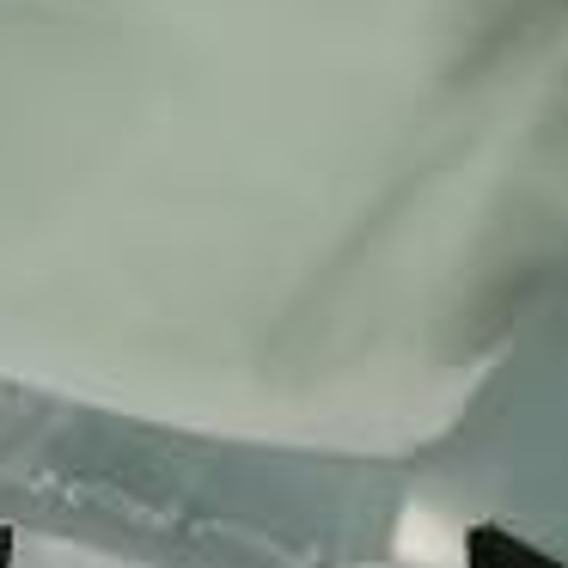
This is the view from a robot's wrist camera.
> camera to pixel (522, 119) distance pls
7.2 in
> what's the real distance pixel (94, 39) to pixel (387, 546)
4.5 in
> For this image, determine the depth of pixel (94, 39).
8.5 in
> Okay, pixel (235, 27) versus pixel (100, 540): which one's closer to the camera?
pixel (235, 27)
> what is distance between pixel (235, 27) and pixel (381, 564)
4.7 in
